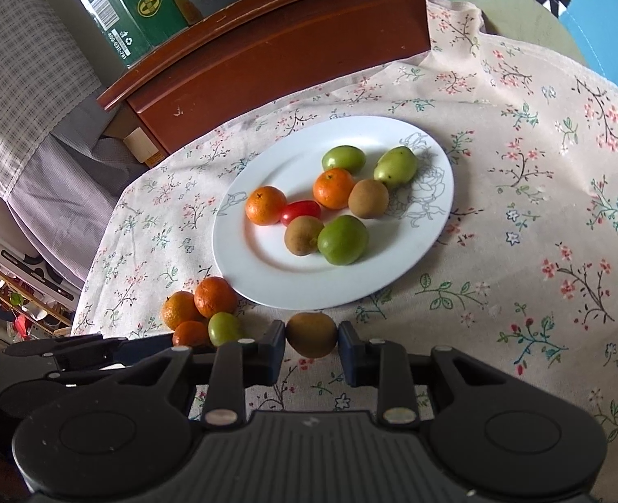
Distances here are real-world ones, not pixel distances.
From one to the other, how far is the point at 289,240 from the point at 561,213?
0.193 metres

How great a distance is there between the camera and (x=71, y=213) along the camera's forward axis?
20.19 inches

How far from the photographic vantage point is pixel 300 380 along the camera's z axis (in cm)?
16.8

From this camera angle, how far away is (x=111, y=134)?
0.516m

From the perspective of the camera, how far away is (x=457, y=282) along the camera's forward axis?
0.165m

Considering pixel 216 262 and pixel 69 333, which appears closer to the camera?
pixel 216 262

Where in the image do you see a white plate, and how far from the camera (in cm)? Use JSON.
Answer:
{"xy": [396, 275], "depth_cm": 17.1}

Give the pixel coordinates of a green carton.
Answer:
(138, 19)

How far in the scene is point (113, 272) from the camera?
1.081 ft

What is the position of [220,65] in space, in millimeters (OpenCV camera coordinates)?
(-112, -237, 320)

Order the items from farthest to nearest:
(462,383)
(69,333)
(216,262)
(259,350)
(69,333)
(216,262)
(259,350)
(462,383)

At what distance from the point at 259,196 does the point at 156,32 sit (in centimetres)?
26.7

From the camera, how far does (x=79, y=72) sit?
0.445 meters

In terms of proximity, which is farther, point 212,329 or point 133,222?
point 133,222

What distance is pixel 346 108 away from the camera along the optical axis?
30.0 cm

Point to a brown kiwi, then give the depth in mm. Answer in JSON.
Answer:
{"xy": [310, 333], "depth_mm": 134}

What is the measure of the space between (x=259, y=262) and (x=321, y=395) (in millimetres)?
109

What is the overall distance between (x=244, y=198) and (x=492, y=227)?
0.211 m

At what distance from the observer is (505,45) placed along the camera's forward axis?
0.164 metres

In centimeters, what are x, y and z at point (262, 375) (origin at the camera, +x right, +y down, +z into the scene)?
(-1.6, 4.2, 9.5)
